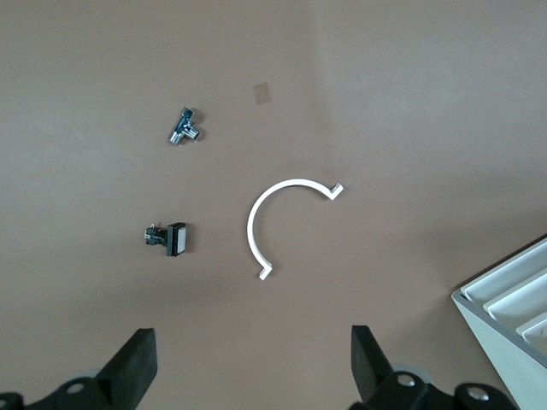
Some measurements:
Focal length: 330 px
Compute the depth of the spot at (138, 313) in camera coordinates. Measure in centimetres. Answer: 56.5 cm
Depth estimate for the spot at (256, 43), please. Measure in centimetres. Answer: 50.7 cm
What's the camera's distance to the white curved clip @ (261, 204)? Measure in centimetres. Answer: 54.0 cm
How much distance separates the camera from the spot at (397, 55)? Measure in centimetres. Answer: 51.0 cm
